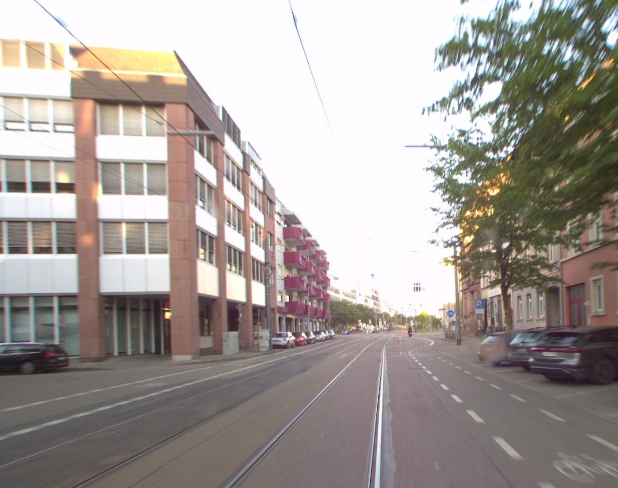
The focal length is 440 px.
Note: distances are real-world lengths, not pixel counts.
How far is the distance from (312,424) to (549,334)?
775 cm

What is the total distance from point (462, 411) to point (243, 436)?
381 centimetres

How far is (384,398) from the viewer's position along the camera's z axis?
28.9 ft

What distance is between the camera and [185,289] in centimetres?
2661

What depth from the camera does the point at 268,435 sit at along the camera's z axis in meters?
6.26

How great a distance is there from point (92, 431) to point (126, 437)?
1.18 metres

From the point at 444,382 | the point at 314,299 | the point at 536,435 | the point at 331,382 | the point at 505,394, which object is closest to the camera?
the point at 536,435

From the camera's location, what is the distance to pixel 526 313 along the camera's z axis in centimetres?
3009

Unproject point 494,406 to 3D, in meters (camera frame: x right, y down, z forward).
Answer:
(3.59, 3.06, 7.72)

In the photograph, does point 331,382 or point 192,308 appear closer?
point 331,382

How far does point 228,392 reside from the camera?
11214mm

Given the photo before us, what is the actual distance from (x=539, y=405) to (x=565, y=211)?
4.67m

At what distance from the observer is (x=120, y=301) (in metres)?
29.7

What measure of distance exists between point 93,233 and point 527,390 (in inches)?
973

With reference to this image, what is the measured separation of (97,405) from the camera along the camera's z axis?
1046 cm

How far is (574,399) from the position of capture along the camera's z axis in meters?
8.01

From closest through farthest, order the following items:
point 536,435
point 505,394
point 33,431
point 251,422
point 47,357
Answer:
point 536,435 → point 251,422 → point 33,431 → point 505,394 → point 47,357

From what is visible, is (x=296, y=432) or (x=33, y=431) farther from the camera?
(x=33, y=431)

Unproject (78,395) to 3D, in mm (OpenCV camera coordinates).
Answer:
(-6026, 4042, 12378)

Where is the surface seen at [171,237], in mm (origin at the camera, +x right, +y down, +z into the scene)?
(-7374, -171, 26544)

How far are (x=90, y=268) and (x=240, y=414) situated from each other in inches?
854

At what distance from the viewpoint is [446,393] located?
9460 millimetres

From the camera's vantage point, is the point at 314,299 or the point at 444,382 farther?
the point at 314,299
